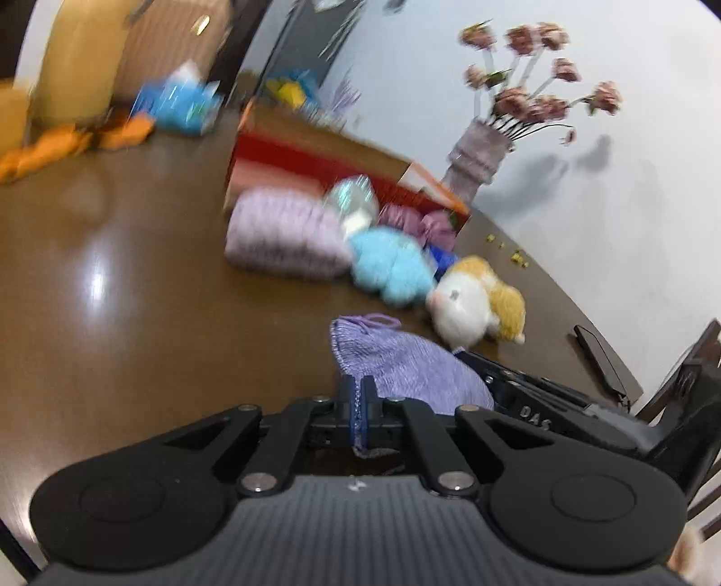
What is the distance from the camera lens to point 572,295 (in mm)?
744

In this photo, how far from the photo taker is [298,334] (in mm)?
222

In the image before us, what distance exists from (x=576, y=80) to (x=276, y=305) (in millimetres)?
779

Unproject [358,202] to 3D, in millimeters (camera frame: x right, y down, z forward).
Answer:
(-1, -102, 339)

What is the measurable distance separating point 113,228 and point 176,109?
12.13 inches

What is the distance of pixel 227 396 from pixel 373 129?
1896 millimetres

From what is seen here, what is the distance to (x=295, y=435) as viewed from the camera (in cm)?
7.8

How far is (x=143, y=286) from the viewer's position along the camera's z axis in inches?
7.35

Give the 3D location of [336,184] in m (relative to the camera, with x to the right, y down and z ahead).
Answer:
(-0.026, -0.134, 0.369)

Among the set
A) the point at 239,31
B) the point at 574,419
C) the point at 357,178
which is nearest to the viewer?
the point at 574,419

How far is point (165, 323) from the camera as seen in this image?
17.5cm

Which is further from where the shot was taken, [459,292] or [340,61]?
[340,61]

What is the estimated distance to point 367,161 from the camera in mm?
588

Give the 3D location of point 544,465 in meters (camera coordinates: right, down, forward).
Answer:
(0.040, 0.035, 0.058)

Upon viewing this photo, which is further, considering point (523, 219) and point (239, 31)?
point (239, 31)

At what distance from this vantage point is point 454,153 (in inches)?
31.82

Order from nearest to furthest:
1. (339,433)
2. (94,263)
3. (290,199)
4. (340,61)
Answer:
(339,433) → (94,263) → (290,199) → (340,61)

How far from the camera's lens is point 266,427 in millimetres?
86

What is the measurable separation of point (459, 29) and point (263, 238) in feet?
5.498

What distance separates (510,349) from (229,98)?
4.758 metres

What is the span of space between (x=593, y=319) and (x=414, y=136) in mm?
1149

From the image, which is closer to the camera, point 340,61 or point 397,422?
point 397,422

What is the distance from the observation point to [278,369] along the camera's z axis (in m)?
0.191
